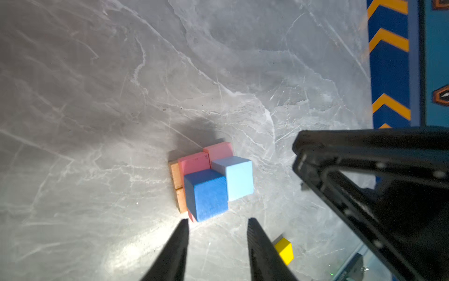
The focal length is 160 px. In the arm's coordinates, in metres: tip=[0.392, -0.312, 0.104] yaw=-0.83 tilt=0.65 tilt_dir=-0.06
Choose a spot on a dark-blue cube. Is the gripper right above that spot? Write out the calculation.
Dark-blue cube: at (206, 194)
Going straight down, the gripper lands at: (196, 205)
Gap right in the image ≈ 0.008 m
Gap up in the image ≈ 0.007 m
Image right, in the arm's axes = (cos(yaw), sin(yaw)) = (cos(-0.83), sin(-0.83)) = (0.675, -0.738)
Image up, in the arm's axes = (-sin(yaw), cos(yaw)) = (0.738, 0.675)
Move = gap right · image right + gap up · image up = 0.008 · (0.675, -0.738) + 0.007 · (0.738, 0.675) = (0.011, -0.001) m
Goal = tip + move = (0.392, -0.312) + (0.011, -0.001) = (0.403, -0.313) m
Length of the move = √(0.011² + (-0.001)²) = 0.011 m
Lined up (within 0.02 m)? 0.011 < 0.02, so yes
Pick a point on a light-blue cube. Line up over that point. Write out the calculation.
Light-blue cube: at (239, 177)
Going straight down, the gripper lands at: (196, 205)
Gap right in the image ≈ 0.042 m
Gap up in the image ≈ 0.015 m
Image right, in the arm's axes = (cos(yaw), sin(yaw)) = (cos(-0.83), sin(-0.83)) = (0.675, -0.738)
Image up, in the arm's axes = (-sin(yaw), cos(yaw)) = (0.738, 0.675)
Move = gap right · image right + gap up · image up = 0.042 · (0.675, -0.738) + 0.015 · (0.738, 0.675) = (0.039, -0.021) m
Goal = tip + move = (0.392, -0.312) + (0.039, -0.021) = (0.431, -0.333) m
Length of the move = √(0.039² + (-0.021)²) = 0.044 m
Lined up before the move (within 0.02 m)? 0.044 ≥ 0.02, so no
